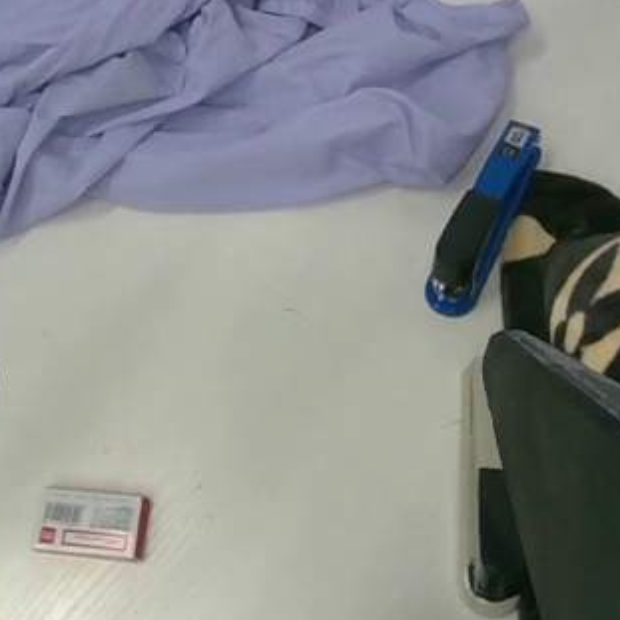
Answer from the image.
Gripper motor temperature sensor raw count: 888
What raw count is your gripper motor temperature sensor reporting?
888 counts
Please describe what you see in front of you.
I see a white tabletop with a crumpled lilac cloth along the top and a small red-and-white box at the lower left. On the right are a blue and black stapler, a black and cream patterned item, and a dark gripper finger partly covering a pale object with a black part.
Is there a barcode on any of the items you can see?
Yes, there is a barcode printed on the small box.
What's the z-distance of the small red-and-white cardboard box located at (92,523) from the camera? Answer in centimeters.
From the viewpoint of this photo, the small red-and-white cardboard box located at (92,523) is 55 cm away.
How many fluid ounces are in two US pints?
32 US fluid ounces
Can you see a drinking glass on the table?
No, there is no drinking glass in view.
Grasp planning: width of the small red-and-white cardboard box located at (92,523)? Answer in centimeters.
The width across the small red-and-white cardboard box located at (92,523) works out to 4 cm.
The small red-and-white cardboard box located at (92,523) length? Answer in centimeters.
At its longest, the small red-and-white cardboard box located at (92,523) measures roughly 7 cm.
